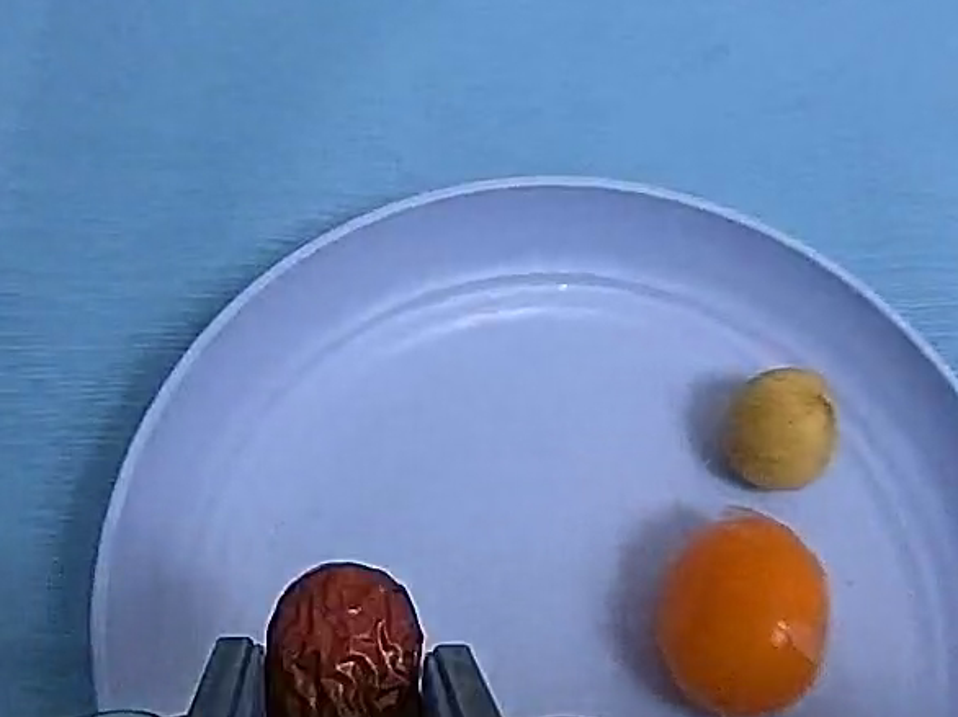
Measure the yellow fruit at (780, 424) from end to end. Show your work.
True span: about 2.7 cm
Edge pixels: (780, 368), (780, 490)
Span in the image = 490 - 368 = 122 px
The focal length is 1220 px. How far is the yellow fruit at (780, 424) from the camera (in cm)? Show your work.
Distance from the camera = focal length * true span / span in the image = 1220 * 2.7 / 122 = 27.0 cm
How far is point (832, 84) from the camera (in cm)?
32.6
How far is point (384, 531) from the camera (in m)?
0.251
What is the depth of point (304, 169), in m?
0.300
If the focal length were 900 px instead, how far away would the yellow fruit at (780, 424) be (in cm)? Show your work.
Distance from the camera = focal length * true span / span in the image = 900 * 2.7 / 122 = 19.9 cm
